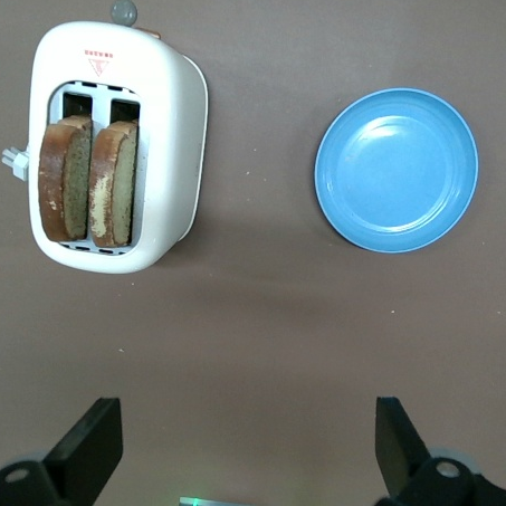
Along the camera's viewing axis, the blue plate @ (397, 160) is 0.53 meters out.
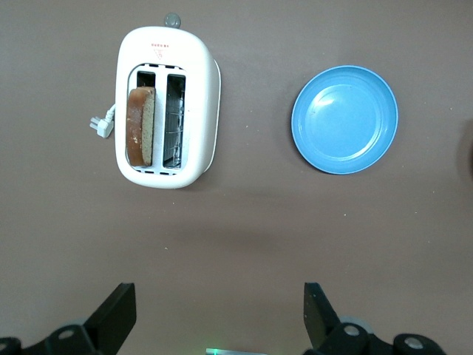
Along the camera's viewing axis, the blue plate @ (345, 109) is 0.54 meters out.
